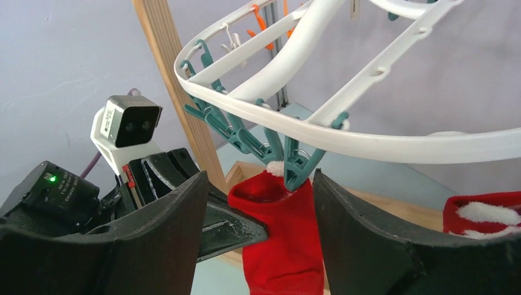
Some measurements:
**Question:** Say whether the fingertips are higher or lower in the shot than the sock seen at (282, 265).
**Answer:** The fingertips are higher in the shot.

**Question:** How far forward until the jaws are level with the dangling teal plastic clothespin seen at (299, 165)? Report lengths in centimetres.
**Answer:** 2.6 centimetres forward.

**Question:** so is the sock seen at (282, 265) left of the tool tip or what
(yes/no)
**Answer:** no

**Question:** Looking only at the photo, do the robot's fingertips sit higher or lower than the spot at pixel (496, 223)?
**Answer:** The robot's fingertips are higher in the photo.

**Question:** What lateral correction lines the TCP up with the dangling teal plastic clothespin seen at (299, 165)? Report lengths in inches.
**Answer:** 1.1 inches right to line up with the dangling teal plastic clothespin seen at (299, 165).

